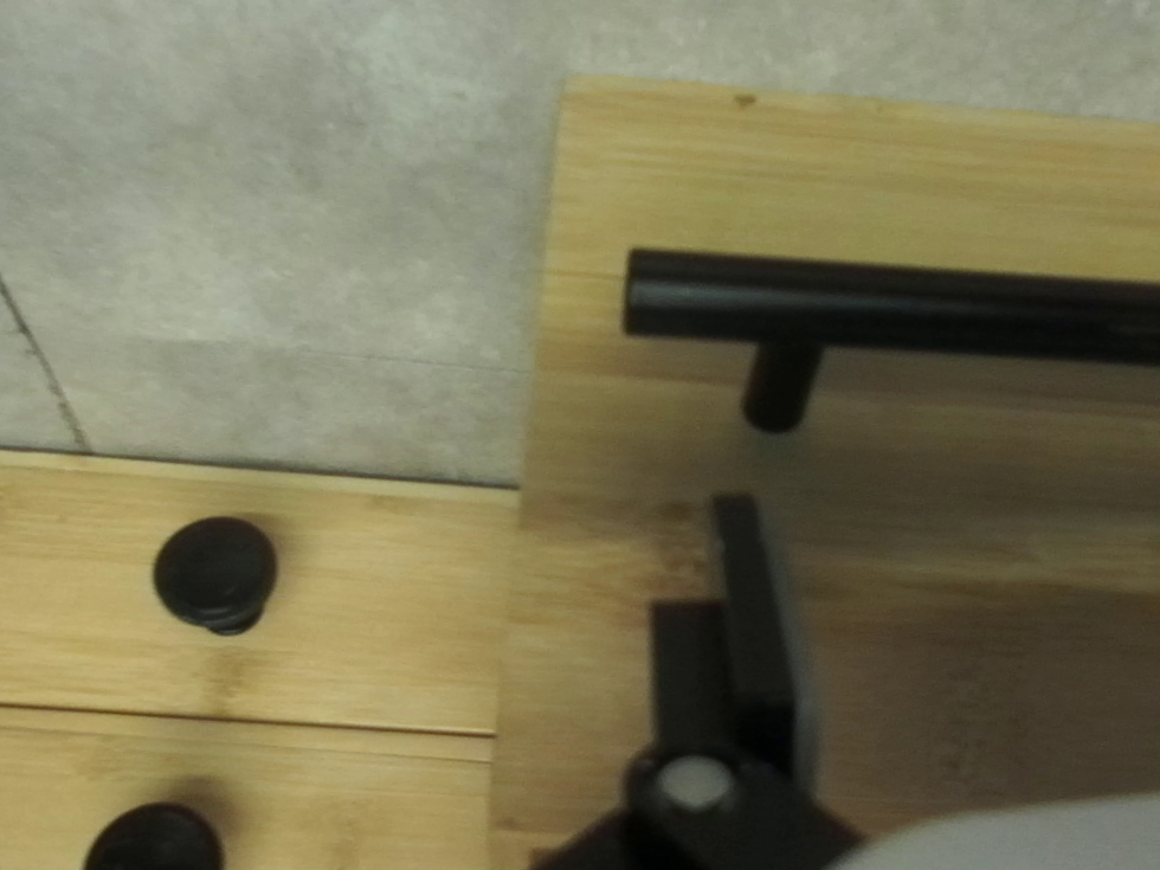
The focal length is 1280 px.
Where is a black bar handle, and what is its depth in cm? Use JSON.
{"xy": [790, 304], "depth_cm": 18.3}
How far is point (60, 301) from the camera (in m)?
0.315
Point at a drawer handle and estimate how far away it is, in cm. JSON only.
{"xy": [214, 561], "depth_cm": 34.2}
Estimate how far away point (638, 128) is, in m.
0.239
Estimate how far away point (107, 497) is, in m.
0.374
